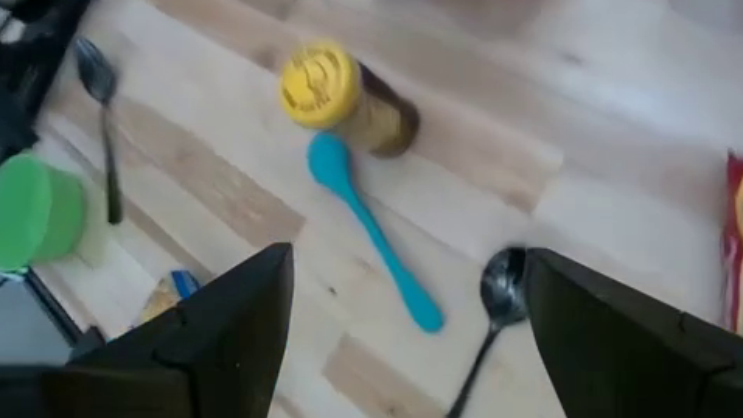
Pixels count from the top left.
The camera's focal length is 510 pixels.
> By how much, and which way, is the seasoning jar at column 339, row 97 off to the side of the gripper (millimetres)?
left 24
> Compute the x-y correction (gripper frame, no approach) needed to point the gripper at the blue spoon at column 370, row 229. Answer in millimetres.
left 7, down 105
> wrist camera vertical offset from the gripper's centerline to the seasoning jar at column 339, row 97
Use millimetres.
up 2
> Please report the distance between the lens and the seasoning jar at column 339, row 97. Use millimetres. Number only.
275
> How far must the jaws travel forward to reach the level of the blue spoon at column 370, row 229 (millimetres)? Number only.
234
